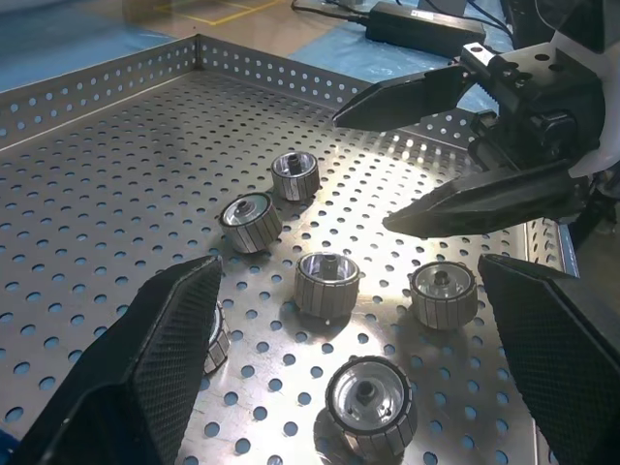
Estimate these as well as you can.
range to the spot at pixel column 223, row 146 ... 34.2 centimeters.
distance from the spot at pixel column 63, row 278 to the spot at pixel column 201, row 319 ... 17.5 centimeters.
the spot at pixel column 201, row 319 depth ... 8.4 centimeters.
farther from lens, the spot at pixel column 469, row 426 or the spot at pixel column 63, row 278 ... The spot at pixel column 63, row 278.
the spot at pixel column 469, row 449 depth value ... 16.5 centimeters.
range to the spot at pixel column 10, row 144 ... 30.5 centimeters.
range the spot at pixel column 223, row 146 to the spot at pixel column 10, row 144 ... 17.0 centimeters.
